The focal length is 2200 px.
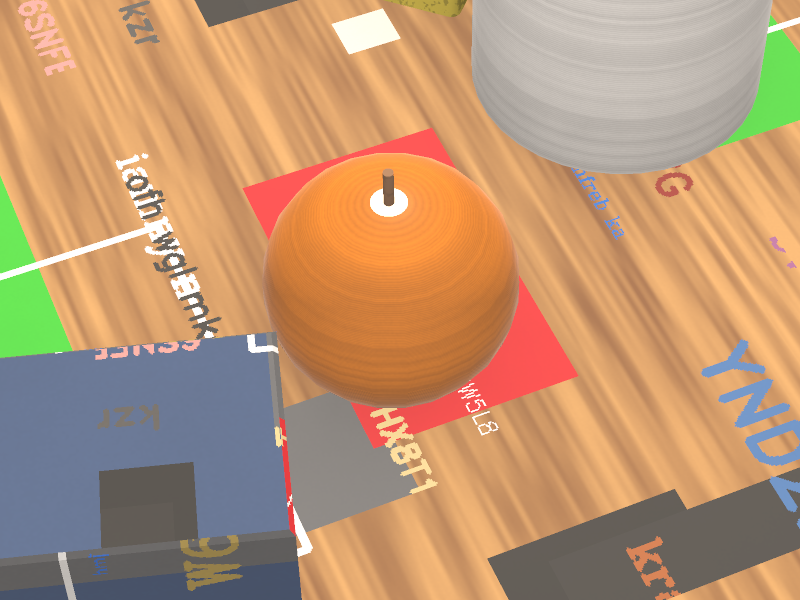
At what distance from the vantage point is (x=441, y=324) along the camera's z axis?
500mm

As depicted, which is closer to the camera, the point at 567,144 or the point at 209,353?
the point at 209,353

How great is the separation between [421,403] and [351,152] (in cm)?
9.4

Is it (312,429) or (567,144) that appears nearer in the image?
(312,429)

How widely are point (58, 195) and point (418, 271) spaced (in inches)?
5.07

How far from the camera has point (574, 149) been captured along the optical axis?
1.901 ft

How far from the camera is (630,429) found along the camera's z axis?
1.746 ft

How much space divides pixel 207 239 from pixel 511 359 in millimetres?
87

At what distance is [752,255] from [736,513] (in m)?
0.079

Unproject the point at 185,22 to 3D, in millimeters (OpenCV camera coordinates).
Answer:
(-60, -78, 621)

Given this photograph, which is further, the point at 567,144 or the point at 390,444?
the point at 567,144

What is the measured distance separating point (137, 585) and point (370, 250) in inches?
7.37

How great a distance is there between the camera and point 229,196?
1.905 feet

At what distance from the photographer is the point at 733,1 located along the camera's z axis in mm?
546

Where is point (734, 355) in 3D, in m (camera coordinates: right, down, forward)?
(0.083, 0.014, 0.546)

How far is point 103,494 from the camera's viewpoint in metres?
0.319

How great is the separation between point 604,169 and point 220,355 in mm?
265

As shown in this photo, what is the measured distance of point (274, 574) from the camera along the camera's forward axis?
0.322m

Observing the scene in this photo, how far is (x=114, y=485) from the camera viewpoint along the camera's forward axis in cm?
32.0

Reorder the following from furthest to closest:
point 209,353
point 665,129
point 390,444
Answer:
point 665,129, point 390,444, point 209,353

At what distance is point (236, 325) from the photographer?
21.80 inches

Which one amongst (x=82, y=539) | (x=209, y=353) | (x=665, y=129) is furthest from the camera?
(x=665, y=129)

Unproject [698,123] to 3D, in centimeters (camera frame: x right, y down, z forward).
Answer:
(7.8, -4.6, 57.5)
